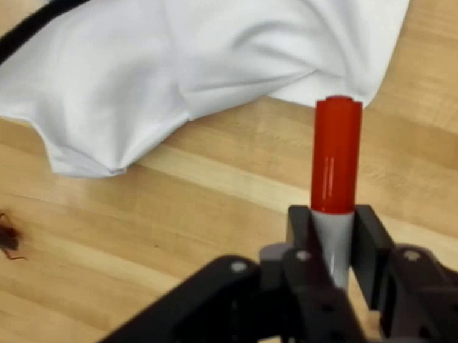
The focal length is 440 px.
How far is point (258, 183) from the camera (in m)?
0.37
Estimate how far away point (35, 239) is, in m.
0.45
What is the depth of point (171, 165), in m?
0.38
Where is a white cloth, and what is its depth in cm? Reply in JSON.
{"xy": [195, 42], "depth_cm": 28.6}
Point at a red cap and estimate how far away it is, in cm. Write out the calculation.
Location: (338, 111)
Endpoints: (331, 212), (339, 96)
Size in pixels = sqrt((339 - 331)^2 + (212 - 96)^2) = 116 px
Actual size: about 4.0 cm
Depth = focal length * actual size / size in pixels = 440 * 4.0 / 116 = 15.2 cm
